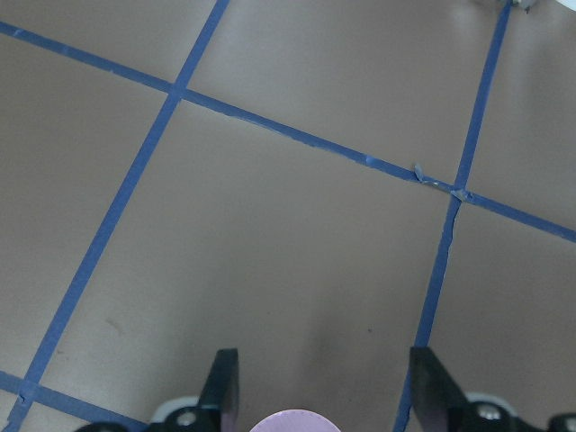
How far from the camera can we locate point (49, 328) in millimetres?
285

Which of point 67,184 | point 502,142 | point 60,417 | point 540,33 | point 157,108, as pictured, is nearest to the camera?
point 60,417

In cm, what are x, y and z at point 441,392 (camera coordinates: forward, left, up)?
(11.5, -4.0, -4.8)

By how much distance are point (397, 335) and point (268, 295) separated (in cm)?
9.8

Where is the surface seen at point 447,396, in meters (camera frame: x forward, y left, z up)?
(0.113, -0.041, -0.049)

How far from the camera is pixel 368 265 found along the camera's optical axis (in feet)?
1.042

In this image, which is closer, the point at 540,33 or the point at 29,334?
the point at 29,334

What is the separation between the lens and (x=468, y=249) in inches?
12.95

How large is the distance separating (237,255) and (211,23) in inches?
7.71

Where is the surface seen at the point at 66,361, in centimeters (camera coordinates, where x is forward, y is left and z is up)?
(28.1, 15.3, -9.8)

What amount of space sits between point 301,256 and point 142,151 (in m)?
0.144

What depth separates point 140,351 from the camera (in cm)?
28.7

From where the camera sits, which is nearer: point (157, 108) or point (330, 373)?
point (330, 373)

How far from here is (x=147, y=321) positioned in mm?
292

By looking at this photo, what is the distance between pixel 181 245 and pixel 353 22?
23.8 centimetres

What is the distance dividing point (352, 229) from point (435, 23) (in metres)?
0.205

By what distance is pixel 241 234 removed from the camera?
31.3 centimetres

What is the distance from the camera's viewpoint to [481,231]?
0.333 m

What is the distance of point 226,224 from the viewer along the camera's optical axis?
0.313 metres

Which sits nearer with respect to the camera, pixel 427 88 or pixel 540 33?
pixel 427 88

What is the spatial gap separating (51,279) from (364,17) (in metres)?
0.325

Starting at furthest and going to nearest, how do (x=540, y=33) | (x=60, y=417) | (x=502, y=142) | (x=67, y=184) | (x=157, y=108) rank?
(x=540, y=33) > (x=502, y=142) > (x=157, y=108) > (x=67, y=184) > (x=60, y=417)

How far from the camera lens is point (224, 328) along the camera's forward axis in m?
0.297
